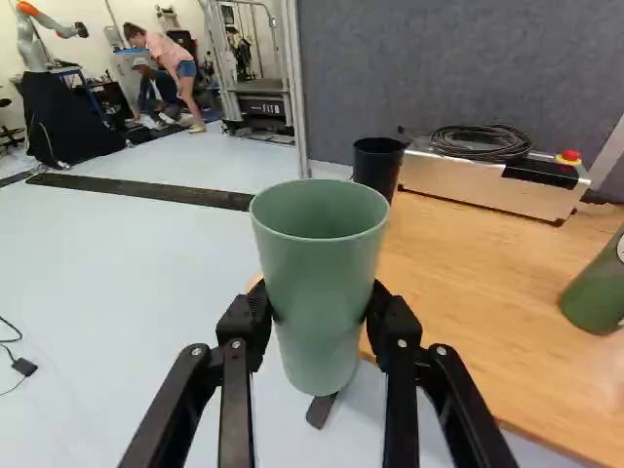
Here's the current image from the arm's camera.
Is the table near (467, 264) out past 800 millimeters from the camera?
no
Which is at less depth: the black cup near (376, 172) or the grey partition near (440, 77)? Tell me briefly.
Going with the black cup.
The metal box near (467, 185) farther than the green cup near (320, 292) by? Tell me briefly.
My estimate is 395 millimeters.
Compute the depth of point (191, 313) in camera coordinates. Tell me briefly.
It's 1154 millimeters away.
